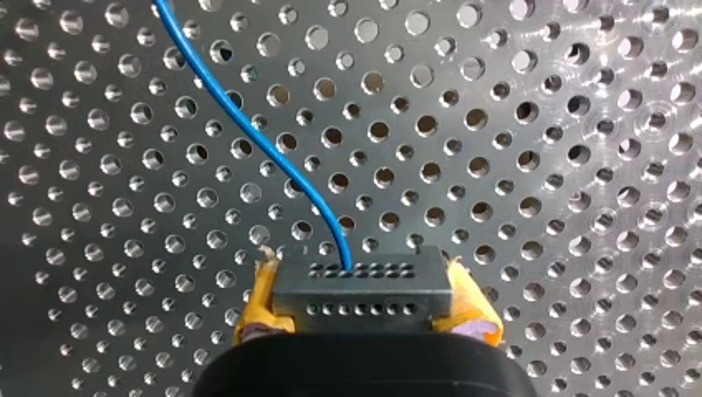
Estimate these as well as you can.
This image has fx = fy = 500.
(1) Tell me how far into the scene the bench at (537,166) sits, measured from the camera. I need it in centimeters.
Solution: approximately 21.0 centimeters
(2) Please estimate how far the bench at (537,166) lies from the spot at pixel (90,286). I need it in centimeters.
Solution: approximately 21.5 centimeters
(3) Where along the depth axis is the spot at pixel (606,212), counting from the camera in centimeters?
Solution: approximately 21.4 centimeters
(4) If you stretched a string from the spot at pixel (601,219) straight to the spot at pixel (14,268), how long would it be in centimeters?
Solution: approximately 27.5 centimeters
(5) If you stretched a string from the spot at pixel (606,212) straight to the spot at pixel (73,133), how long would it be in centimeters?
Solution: approximately 23.4 centimeters
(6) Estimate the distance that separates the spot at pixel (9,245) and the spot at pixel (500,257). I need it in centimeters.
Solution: approximately 23.1 centimeters
